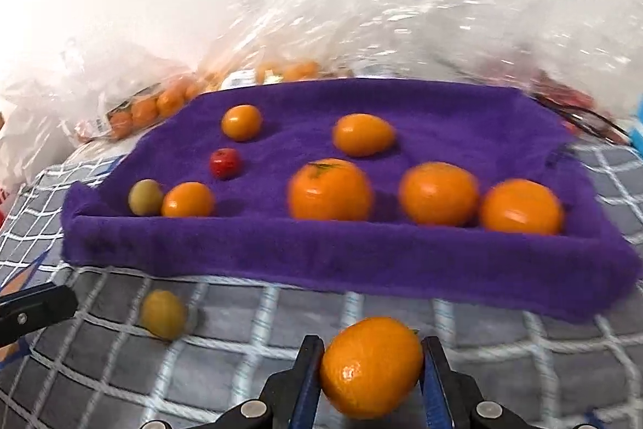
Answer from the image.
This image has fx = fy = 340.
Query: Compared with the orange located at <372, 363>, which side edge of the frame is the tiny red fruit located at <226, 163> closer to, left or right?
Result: left
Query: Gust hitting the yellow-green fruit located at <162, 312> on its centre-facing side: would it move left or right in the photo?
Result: left
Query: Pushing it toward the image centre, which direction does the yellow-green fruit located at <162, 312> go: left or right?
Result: right
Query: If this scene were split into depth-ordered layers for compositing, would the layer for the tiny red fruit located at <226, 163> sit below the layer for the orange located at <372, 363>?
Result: yes
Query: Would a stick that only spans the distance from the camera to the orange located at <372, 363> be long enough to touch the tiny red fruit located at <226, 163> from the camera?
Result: no
